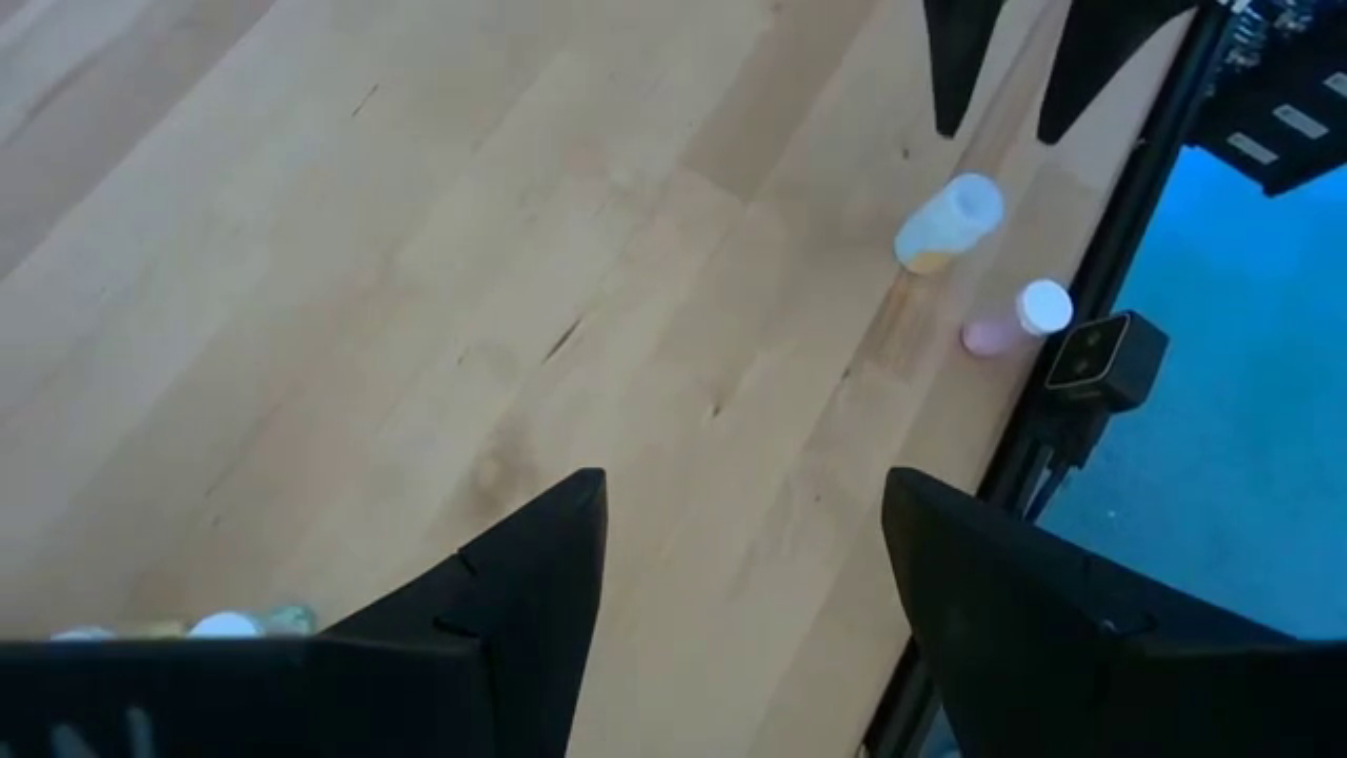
1. Based on this photo, what's the distance between the pink bottle @ (1036,318) and the white bottle @ (960,213) (m)? Leave out the unit.
0.064
2. In the real world, how wide is the white bottle @ (960,213) (m)? Leave out the unit.
0.032
3. How much does the white bottle @ (960,213) measure along its longest side (m)? Leave out the unit.
0.064
4. How far from the camera would you say the pink bottle @ (1036,318) is (m)? Leave out the unit.
0.330
